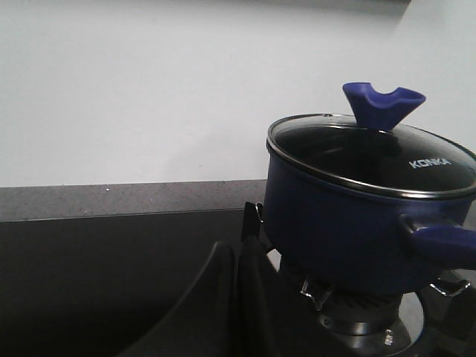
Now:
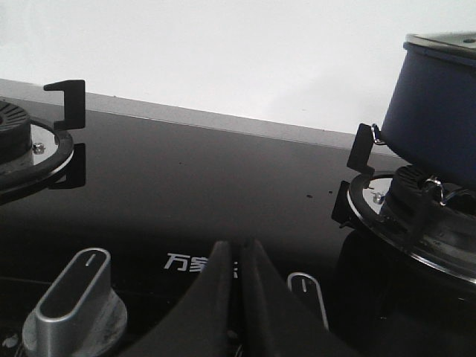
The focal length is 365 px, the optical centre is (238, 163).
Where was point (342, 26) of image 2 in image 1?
[222, 83]
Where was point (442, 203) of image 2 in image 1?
[321, 298]
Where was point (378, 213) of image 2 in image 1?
hidden
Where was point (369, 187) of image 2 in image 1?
hidden
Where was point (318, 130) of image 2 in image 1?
[218, 183]
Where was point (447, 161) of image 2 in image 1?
[317, 265]
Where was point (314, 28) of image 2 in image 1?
[195, 89]
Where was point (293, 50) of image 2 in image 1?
[178, 112]
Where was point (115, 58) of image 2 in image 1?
out of view
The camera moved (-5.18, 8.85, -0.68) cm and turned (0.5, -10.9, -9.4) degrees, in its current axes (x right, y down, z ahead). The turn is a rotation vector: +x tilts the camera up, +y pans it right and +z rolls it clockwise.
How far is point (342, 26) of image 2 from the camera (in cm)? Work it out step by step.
Same point in image 1: (222, 83)
Lens distortion: small
With the camera's turn undone = (222, 83) rotated by (-0.5, 10.9, 9.4) degrees = (305, 89)
Parallax in y = 89 - 26 = 63 px
Pixels from centre = 89 - 163 = -74 px
Depth = (focal length * move down - pixels from centre * move ahead) / parallax = (365 * 8.85 - (-74) * (-0.68)) / 63 = (3230.25 - 50.32) / 63 = 3179.93 / 63 = 50.5 cm
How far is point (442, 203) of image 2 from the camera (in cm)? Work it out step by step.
Same point in image 1: (321, 298)
Lens distortion: small
With the camera's turn undone = (321, 298) rotated by (-0.5, 10.9, 9.4) degrees = (373, 328)
Parallax in y = 328 - 203 = 125 px
Pixels from centre = 328 - 163 = 165 px
Depth = (focal length * move down - pixels from centre * move ahead) / parallax = (365 * 8.85 - 165 * (-0.68)) / 125 = (3230.25 - (-112.2)) / 125 = 3342.45 / 125 = 26.7 cm
